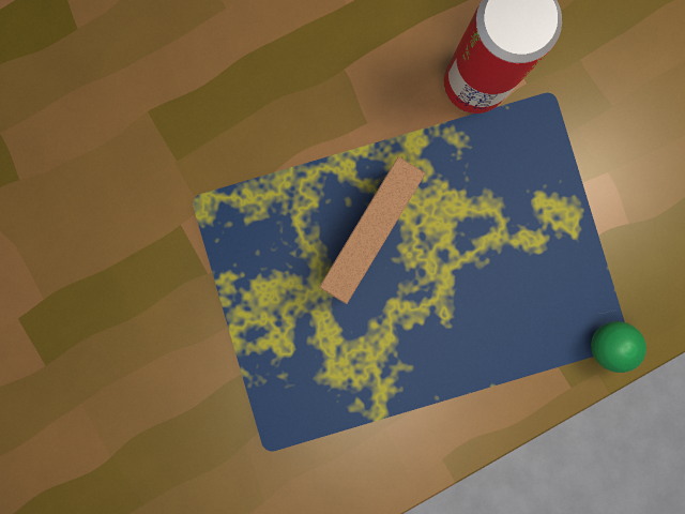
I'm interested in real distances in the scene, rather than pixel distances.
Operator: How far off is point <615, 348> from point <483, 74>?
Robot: Around 22.8 centimetres
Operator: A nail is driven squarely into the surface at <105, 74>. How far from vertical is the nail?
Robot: Around 0 deg
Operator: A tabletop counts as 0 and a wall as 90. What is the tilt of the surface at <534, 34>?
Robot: Around 0 deg
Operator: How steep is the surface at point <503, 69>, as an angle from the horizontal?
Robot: Around 90 deg
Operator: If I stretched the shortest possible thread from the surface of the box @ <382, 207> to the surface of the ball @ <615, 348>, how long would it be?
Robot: Around 18.1 centimetres
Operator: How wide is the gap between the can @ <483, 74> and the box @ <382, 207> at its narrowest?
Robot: Around 7.0 centimetres
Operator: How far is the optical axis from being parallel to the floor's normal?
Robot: Around 1 deg
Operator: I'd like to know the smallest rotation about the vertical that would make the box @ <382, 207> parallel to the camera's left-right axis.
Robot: Around 59 deg
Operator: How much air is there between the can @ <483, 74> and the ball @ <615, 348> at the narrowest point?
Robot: Around 19.3 centimetres
